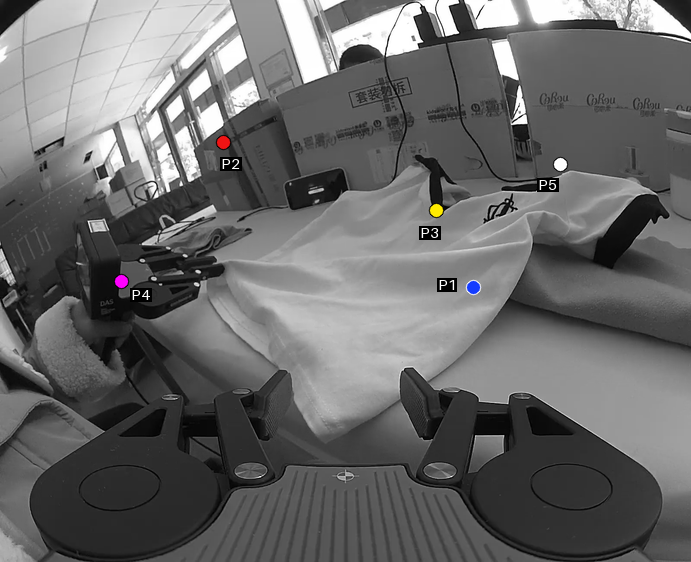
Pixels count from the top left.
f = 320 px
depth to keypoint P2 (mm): 829
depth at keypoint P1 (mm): 214
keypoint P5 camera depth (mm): 441
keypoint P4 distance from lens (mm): 290
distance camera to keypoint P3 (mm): 362
